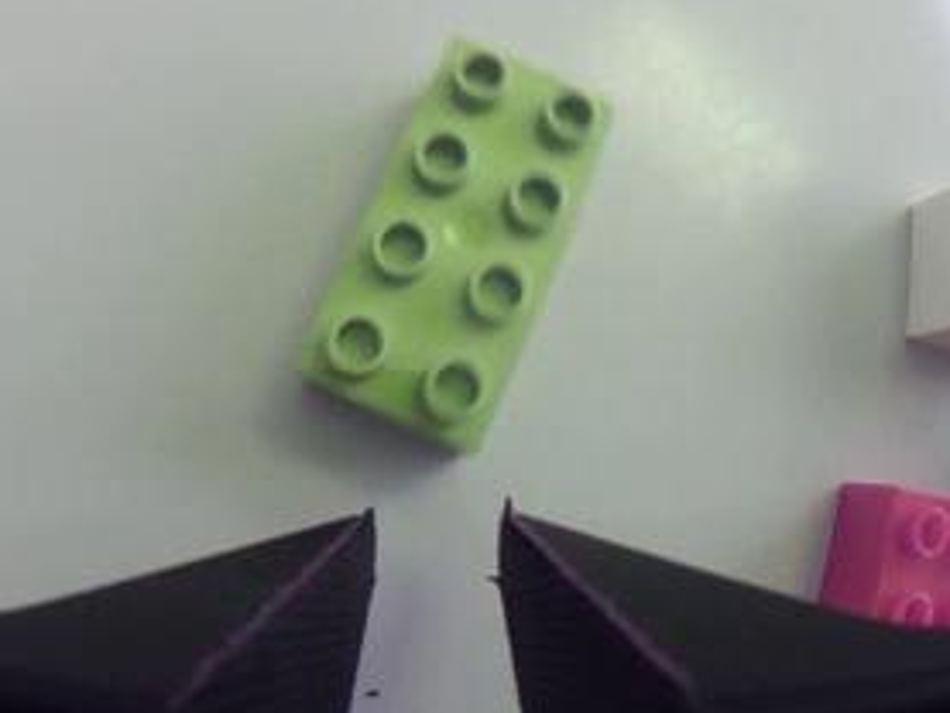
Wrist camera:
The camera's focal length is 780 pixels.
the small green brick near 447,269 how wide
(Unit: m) 0.031 metres
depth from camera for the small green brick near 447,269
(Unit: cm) 12.1 centimetres
